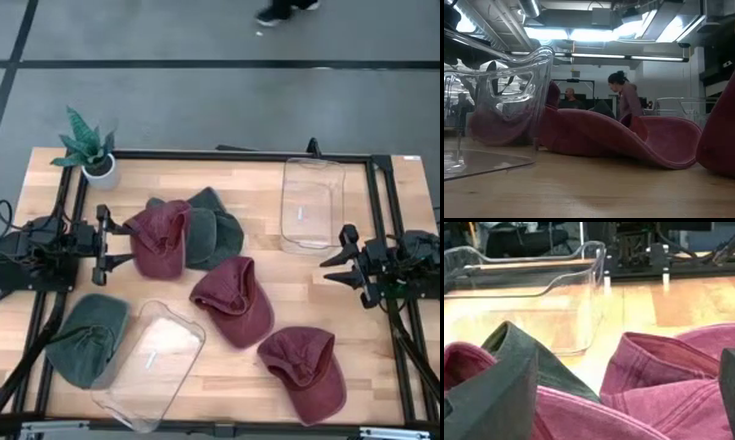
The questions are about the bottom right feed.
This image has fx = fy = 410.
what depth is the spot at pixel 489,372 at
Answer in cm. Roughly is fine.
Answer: 9
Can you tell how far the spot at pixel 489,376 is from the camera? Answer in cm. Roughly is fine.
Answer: 8
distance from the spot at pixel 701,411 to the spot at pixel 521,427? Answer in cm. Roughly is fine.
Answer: 29
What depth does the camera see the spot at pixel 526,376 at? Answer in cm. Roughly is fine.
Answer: 9
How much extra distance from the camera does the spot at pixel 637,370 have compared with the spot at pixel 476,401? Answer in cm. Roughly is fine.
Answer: 33
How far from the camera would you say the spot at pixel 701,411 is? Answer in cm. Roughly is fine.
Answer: 35
